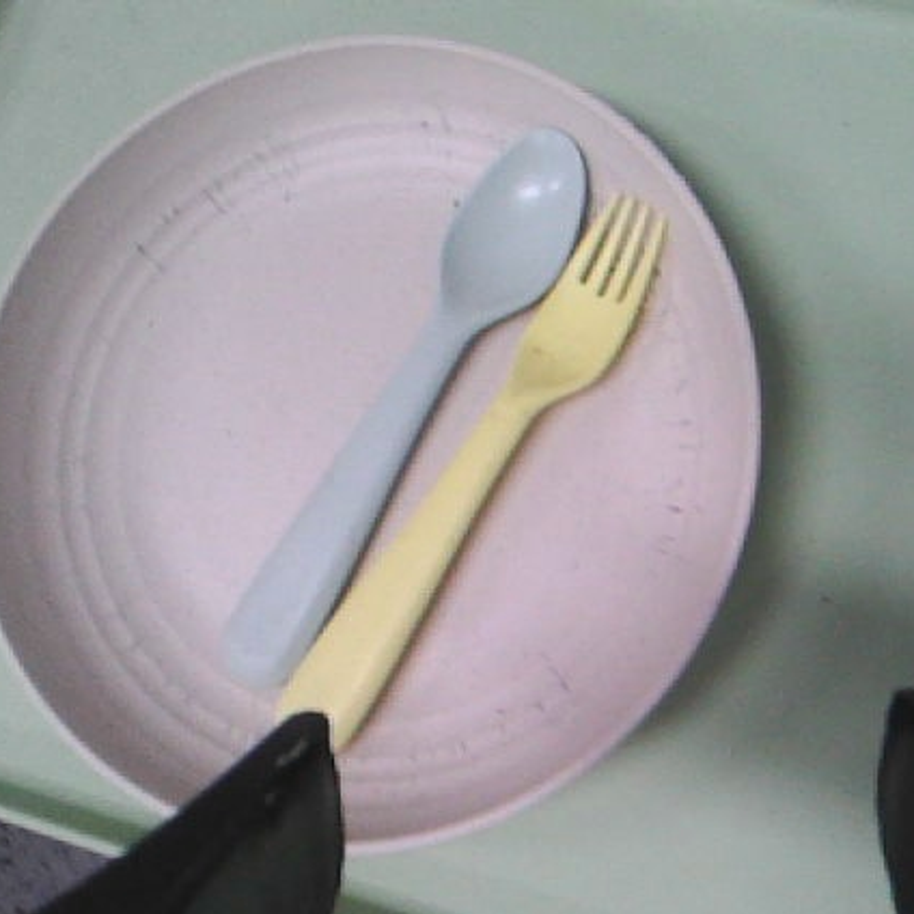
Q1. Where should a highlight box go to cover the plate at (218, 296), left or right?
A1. Left

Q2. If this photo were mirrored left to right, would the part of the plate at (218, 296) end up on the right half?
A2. Yes

